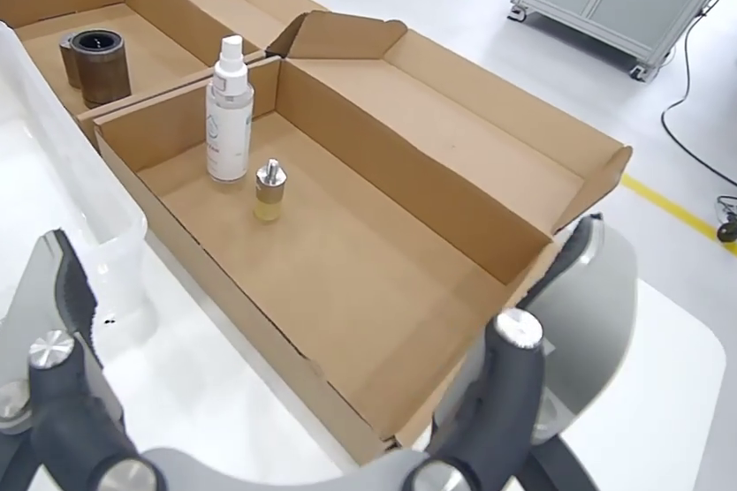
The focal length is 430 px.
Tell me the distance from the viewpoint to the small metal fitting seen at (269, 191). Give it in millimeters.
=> 359
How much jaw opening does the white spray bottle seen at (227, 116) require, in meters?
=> 0.038
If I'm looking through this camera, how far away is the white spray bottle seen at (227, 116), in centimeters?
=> 35.3
